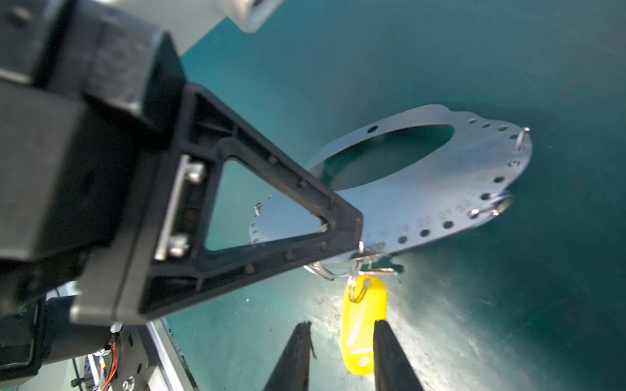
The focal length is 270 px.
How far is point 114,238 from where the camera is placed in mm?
73

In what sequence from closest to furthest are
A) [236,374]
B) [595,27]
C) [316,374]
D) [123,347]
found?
[595,27], [316,374], [236,374], [123,347]

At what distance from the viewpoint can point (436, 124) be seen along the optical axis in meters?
0.169

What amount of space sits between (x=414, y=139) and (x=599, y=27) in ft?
0.374

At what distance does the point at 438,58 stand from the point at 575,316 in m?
0.164

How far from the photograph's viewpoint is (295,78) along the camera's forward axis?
0.263 m

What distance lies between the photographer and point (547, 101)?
139mm

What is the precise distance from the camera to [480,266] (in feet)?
0.485

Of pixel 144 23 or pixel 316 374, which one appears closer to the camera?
pixel 144 23

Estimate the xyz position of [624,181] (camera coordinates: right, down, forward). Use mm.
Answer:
(154, -6, 116)

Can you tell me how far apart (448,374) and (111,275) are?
0.168m

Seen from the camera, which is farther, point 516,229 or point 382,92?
point 382,92

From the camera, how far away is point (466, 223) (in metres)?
0.104

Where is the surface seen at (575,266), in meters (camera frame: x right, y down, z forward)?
(0.133, 0.033, 0.123)

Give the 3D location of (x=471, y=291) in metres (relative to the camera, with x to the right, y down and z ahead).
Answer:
(0.092, 0.051, 0.149)

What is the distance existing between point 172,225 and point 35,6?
4.7 cm

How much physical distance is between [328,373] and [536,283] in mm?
143

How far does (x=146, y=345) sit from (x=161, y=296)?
0.999ft

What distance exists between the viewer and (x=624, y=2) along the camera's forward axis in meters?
0.123

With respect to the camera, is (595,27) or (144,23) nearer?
(144,23)

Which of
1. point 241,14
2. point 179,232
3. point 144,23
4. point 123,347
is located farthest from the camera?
point 123,347

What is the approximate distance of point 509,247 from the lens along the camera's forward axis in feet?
0.461

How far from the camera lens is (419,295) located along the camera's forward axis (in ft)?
0.542
